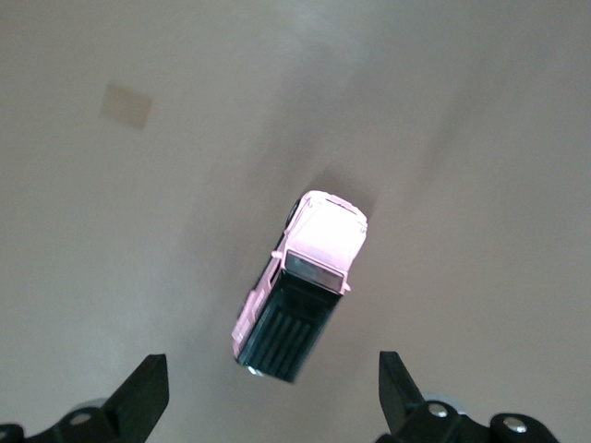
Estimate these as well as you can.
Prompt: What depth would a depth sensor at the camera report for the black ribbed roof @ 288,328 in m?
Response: 0.230 meters.

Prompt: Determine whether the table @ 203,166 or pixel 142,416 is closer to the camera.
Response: Pixel 142,416.

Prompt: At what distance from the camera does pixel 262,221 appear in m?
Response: 0.259 meters.

